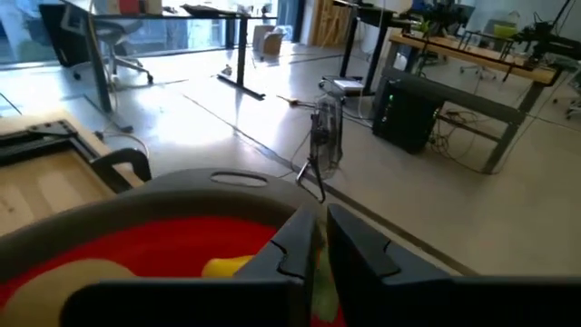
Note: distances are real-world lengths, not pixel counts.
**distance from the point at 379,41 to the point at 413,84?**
I get 0.81 m.

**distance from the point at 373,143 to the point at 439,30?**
I get 1.14 m.

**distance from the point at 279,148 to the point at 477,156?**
I get 1.72 m.

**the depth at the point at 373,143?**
Roughly 2.51 m from the viewpoint.

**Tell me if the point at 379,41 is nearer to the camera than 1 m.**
No

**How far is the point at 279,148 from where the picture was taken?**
The point at 279,148 sits about 2.25 m away.

